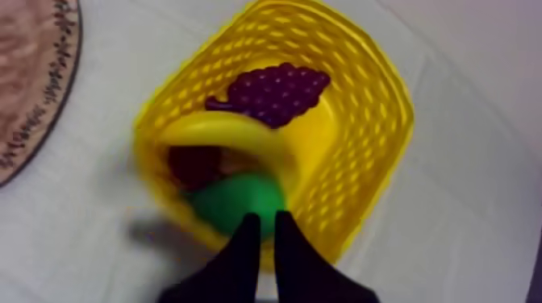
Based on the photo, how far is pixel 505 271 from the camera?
0.425 m

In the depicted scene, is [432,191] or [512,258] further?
[512,258]

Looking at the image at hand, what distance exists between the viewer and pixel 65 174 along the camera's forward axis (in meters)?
0.248

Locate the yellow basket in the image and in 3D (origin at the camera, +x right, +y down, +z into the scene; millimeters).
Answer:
(372,105), at (91, -47, 298)

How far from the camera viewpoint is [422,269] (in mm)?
361

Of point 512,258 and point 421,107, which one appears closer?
point 421,107

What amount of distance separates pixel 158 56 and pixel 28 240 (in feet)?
0.758

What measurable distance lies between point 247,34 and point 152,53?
109 mm

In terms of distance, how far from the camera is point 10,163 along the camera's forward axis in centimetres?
22.1

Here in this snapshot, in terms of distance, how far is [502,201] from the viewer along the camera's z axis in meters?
0.436

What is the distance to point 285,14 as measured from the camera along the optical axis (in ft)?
0.841

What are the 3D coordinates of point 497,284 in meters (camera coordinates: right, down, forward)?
(0.378, 0.229, 0.415)

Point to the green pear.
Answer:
(237, 201)

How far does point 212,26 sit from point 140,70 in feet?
0.297

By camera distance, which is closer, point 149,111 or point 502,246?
point 149,111

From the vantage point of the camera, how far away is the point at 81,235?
246 mm

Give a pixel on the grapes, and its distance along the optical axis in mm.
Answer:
[274,92], 289 mm

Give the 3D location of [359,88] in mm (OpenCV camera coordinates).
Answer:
(78, -64, 299)

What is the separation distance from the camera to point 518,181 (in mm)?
460

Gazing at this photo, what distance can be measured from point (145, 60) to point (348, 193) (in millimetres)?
238

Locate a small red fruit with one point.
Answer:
[194,165]
